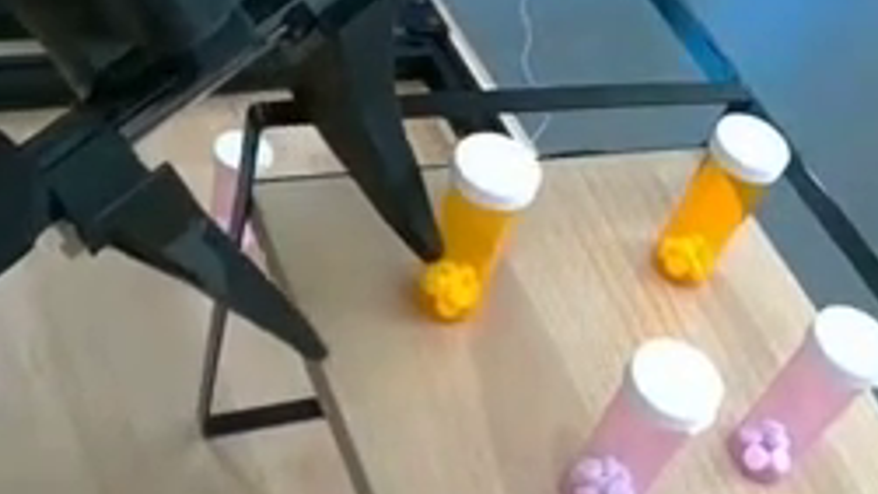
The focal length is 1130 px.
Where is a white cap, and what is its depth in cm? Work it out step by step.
Pixel: (676, 387)
Edge pixels: (640, 346), (716, 423)
Size in the image = √((716 - 640)² + (423 - 346)²) = 108 px
Actual size ≈ 2.9 cm
Distance = focal length × actual size / size in the image = 1130 × 2.9 / 108 = 30.3 cm
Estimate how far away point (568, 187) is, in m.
0.430
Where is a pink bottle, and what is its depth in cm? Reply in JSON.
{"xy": [837, 369], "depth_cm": 32.8}
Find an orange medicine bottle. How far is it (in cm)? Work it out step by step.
Pixel: (746, 159)
Edge pixels: (683, 283), (764, 120)
Size in the image = √((764 - 683)² + (283 - 120)²) = 182 px
Actual size ≈ 6.5 cm
Distance = focal length × actual size / size in the image = 1130 × 6.5 / 182 = 40.4 cm
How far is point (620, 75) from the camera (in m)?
2.237
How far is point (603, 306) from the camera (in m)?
0.398
